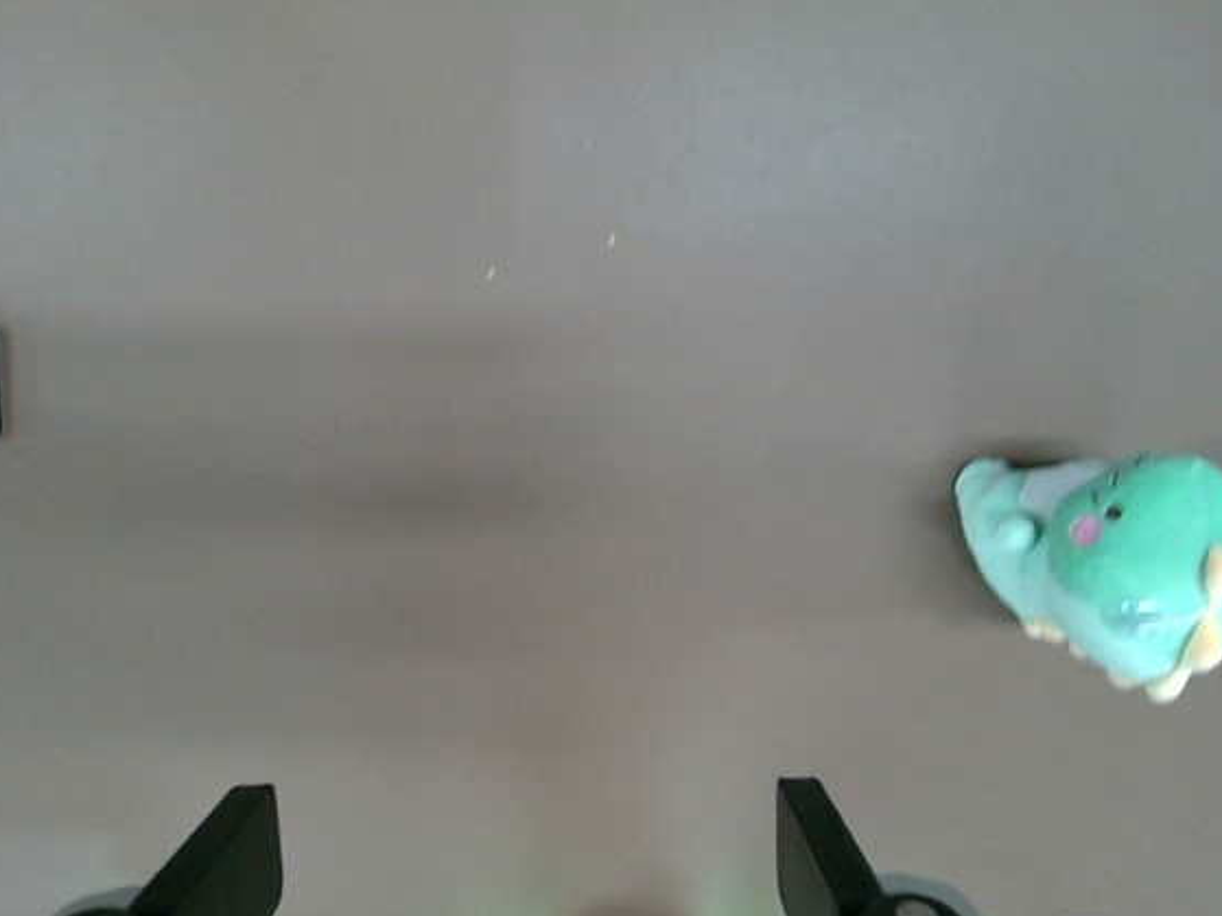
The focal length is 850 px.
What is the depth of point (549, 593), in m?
0.632
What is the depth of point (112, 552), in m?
0.638
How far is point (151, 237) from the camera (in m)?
0.568
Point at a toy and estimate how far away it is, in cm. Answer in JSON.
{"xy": [1135, 562], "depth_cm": 43.1}
